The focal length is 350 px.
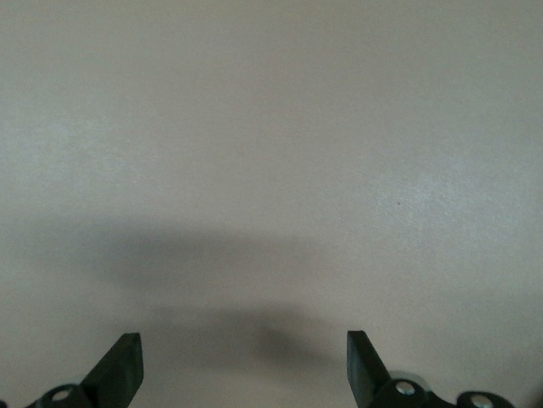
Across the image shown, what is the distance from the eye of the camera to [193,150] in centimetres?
23.0

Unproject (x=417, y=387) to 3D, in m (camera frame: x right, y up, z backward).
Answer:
(0.043, -0.054, -0.102)

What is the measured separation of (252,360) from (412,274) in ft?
0.37

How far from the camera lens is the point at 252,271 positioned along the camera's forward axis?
222 mm

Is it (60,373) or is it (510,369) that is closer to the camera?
(510,369)

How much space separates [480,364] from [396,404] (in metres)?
0.15

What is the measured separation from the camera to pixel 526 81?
0.702 feet

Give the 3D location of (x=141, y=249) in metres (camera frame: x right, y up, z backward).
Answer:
(-0.086, -0.030, -0.229)

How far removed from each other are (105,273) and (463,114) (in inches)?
9.90

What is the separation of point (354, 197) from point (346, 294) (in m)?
0.06

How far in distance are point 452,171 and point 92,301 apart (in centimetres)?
24.6

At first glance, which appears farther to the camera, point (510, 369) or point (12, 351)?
point (12, 351)

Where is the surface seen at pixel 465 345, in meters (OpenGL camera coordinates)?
(0.117, -0.085, -0.208)

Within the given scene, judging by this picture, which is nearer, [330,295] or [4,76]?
[330,295]

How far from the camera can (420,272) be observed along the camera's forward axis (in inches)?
8.37

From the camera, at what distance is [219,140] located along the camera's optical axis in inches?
9.01

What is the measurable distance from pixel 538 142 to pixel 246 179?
17.9 cm

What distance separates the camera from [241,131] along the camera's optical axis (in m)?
0.23

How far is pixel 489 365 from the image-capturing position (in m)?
0.21

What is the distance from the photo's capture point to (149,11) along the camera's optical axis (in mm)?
239

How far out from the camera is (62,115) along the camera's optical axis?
24.0 centimetres
